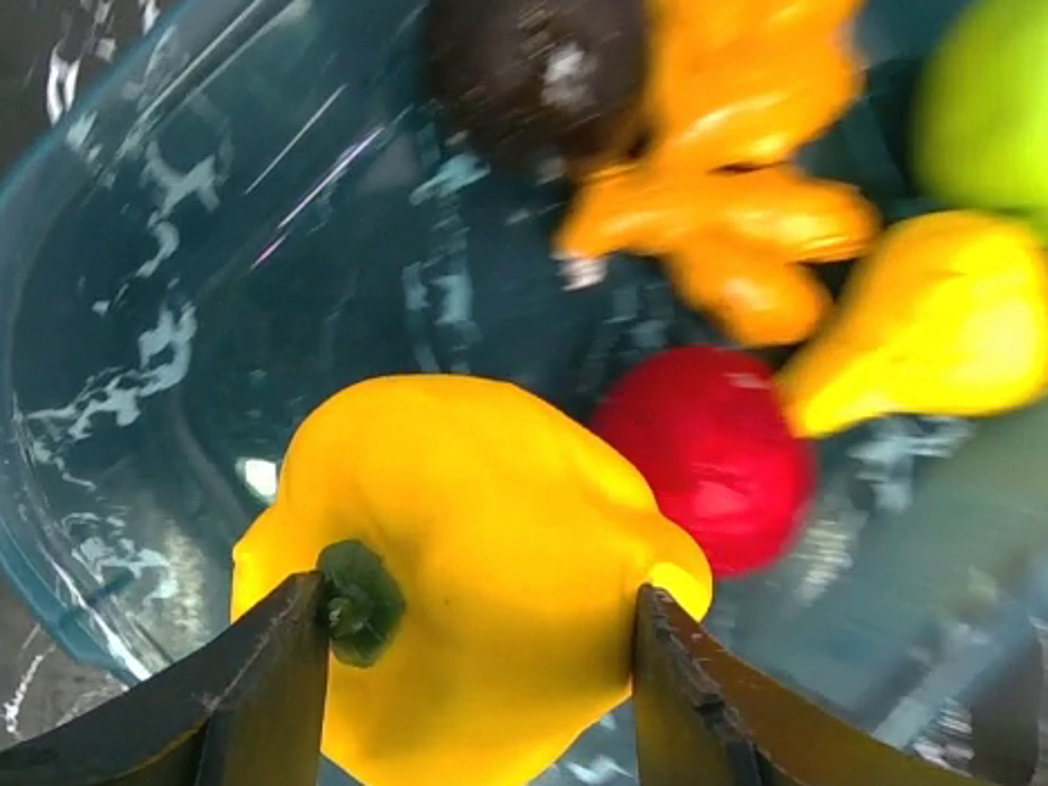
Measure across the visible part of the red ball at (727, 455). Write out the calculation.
True size ~ 6.5 cm
Edge pixels: (648, 360), (794, 536)
Apparent size = sqrt((794 - 648)**2 + (536 - 360)**2) = 229 px
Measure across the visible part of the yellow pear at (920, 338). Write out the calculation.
True size ~ 5.8 cm
Edge pixels: (906, 223), (930, 414)
Apparent size = sqrt((930 - 906)**2 + (414 - 223)**2) = 193 px
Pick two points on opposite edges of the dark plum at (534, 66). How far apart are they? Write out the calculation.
True size ~ 6.0 cm
Edge pixels: (422, 66), (646, 66)
Apparent size = 646 - 422 = 224 px
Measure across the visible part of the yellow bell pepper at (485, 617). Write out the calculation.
True size ~ 7.2 cm
Edge pixels: (298, 430), (592, 724)
Apparent size = sqrt((592 - 298)**2 + (724 - 430)**2) = 416 px
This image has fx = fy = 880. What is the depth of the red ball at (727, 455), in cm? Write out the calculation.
Depth = focal length * true size / apparent size = 880 * 6.5 / 229 = 25.0 cm
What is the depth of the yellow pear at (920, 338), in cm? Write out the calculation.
Depth = focal length * true size / apparent size = 880 * 5.8 / 193 = 26.4 cm
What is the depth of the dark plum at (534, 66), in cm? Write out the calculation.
Depth = focal length * true size / apparent size = 880 * 6.0 / 224 = 23.6 cm
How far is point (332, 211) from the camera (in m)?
0.27
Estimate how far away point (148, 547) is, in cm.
27.5
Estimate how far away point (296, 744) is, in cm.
11.8
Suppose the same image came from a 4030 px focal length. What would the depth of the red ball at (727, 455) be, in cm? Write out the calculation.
Depth = focal length * true size / apparent size = 4030 * 6.5 / 229 = 114.4 cm
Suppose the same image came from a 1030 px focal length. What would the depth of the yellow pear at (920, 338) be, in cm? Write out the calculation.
Depth = focal length * true size / apparent size = 1030 * 5.8 / 193 = 31.0 cm
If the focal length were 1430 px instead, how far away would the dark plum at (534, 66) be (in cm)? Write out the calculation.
Depth = focal length * true size / apparent size = 1430 * 6.0 / 224 = 38.3 cm
